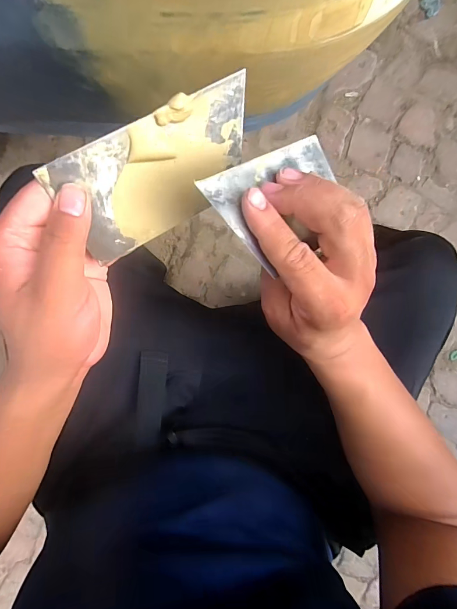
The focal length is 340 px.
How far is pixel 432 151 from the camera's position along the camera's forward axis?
920 mm

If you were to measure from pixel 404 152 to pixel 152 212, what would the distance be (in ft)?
2.993

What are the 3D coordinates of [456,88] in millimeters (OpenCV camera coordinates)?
(605, -575, 920)

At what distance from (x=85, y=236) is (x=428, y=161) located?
100.7 centimetres

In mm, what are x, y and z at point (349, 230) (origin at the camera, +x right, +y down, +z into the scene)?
(71, -44, 201)

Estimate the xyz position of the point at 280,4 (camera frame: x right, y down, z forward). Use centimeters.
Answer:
(4.0, -23.1, 26.7)

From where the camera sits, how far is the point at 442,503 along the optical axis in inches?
12.51

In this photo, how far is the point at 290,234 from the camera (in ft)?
0.681

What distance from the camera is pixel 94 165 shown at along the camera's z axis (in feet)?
0.690

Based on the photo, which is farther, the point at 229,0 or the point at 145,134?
the point at 229,0

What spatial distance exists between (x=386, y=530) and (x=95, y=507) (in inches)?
12.20

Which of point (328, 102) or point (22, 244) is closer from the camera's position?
point (22, 244)

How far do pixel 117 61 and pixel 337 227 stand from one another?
0.273 metres

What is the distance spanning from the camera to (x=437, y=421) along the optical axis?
3.229ft

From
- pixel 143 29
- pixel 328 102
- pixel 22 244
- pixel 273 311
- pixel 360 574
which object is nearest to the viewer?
pixel 22 244

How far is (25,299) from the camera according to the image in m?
0.196

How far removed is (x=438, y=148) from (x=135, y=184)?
0.987 meters

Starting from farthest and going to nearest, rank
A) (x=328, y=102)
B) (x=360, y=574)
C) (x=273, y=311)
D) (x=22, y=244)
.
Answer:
1. (x=328, y=102)
2. (x=360, y=574)
3. (x=273, y=311)
4. (x=22, y=244)

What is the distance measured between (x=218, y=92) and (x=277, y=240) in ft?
0.350

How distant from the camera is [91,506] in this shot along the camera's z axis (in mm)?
370

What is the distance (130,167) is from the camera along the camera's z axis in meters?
0.222

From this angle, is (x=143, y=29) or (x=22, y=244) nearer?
(x=22, y=244)

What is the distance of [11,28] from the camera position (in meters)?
0.281
